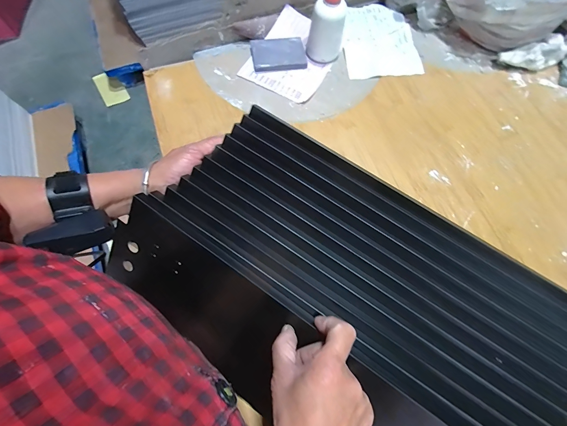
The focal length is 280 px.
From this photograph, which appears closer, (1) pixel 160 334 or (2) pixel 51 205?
(1) pixel 160 334

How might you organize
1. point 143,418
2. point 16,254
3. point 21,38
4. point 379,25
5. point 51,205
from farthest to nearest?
point 21,38 → point 379,25 → point 51,205 → point 16,254 → point 143,418

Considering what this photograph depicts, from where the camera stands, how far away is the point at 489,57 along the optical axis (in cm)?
55.8

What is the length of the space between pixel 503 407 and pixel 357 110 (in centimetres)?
44.5

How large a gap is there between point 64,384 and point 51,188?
21.4 centimetres

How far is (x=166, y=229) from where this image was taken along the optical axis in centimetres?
35.2

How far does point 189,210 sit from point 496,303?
0.344 m

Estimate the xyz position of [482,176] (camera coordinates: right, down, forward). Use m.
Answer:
(0.329, -0.060, 0.468)

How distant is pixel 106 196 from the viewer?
308mm

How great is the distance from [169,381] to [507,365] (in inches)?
11.96

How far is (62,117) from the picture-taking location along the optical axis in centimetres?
120.7

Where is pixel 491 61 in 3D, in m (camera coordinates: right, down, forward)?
(0.409, -0.298, 0.556)

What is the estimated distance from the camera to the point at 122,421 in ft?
0.496

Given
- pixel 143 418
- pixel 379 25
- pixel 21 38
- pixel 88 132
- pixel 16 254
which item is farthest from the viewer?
pixel 21 38

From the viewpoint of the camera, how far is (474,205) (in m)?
0.451

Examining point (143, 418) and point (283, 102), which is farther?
point (283, 102)

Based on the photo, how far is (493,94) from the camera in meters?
0.521

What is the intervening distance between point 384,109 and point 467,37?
0.267 metres

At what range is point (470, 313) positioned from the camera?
0.957 feet

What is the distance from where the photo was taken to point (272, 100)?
19.93 inches

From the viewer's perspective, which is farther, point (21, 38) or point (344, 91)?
point (21, 38)

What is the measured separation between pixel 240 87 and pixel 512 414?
0.569 meters

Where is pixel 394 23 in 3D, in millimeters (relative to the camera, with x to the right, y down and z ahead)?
(232, -395, 588)
